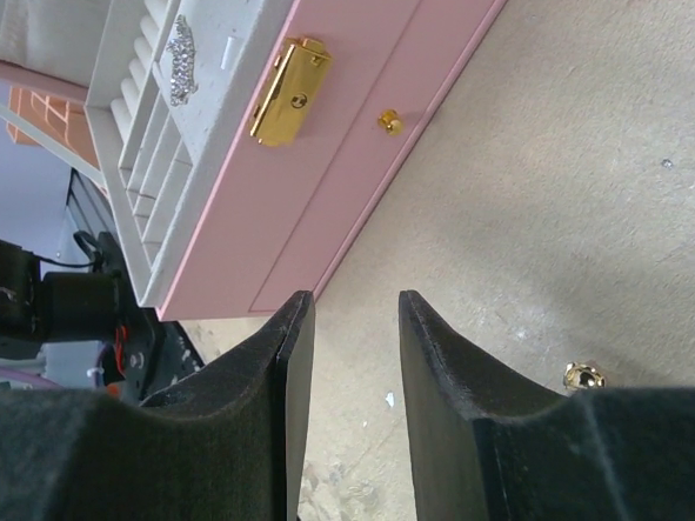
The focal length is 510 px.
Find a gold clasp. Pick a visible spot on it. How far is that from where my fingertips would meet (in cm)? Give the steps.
Where the fingertips would meet: pixel (355, 299), depth ~ 15.0 cm
Gold clasp: pixel (287, 94), depth ~ 16.2 cm
Forward = object depth - fingertip depth = 16.2 - 15.0 = 1.2 cm
Right of the fingertips ~ -2.2 cm
Down from the fingertips ~ -6.4 cm
Straight-line distance = sqrt(forward**2 + right**2 + down**2) = sqrt(1.2**2 + (-2.2)**2 + (-6.4)**2) = 6.9 cm
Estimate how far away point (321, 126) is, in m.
0.183
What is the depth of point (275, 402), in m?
0.080
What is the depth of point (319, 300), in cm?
26.2
